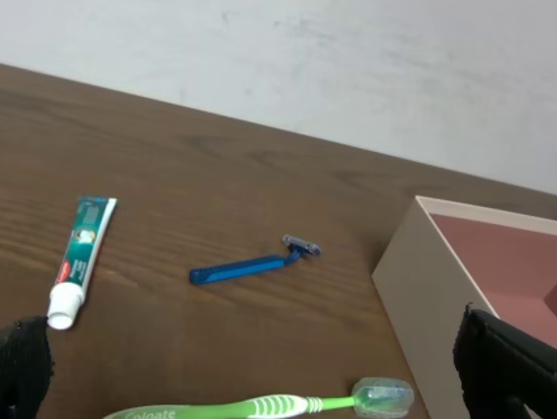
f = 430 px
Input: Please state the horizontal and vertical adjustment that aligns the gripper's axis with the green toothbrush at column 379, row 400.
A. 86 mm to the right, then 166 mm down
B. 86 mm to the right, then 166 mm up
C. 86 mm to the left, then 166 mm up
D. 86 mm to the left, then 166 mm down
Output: A.
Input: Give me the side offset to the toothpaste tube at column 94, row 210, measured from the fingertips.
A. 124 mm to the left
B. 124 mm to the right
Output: A.
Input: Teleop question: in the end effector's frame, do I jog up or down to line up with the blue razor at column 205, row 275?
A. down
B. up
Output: A.
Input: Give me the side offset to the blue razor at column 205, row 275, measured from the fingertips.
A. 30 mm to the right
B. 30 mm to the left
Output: B.
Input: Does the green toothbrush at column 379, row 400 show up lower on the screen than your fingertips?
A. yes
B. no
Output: A.
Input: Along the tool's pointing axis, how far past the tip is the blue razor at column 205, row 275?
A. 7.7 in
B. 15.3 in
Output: A.
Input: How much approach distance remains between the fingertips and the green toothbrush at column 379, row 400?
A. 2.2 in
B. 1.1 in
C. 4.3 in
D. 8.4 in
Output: C.
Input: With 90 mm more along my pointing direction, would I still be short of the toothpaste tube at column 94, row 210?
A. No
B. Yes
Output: B.
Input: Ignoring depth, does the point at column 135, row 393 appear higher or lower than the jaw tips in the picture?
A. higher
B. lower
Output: B.
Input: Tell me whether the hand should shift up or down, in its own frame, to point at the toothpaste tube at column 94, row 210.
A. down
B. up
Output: A.
